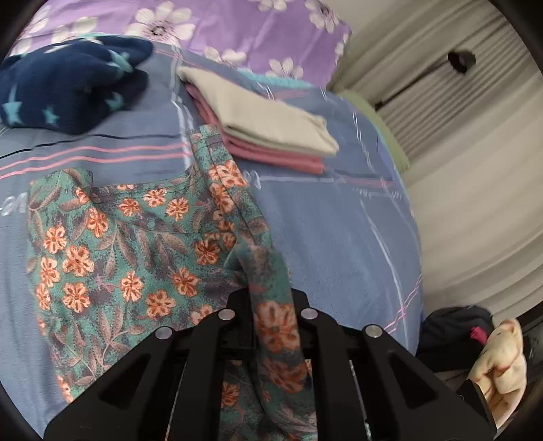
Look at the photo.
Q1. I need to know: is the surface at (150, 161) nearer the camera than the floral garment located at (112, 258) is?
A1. no

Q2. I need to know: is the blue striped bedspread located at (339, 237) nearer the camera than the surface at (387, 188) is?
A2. yes

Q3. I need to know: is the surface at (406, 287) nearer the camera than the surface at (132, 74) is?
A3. no

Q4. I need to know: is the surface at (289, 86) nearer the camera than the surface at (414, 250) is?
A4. no

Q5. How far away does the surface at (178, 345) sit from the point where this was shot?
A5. 6.4 centimeters

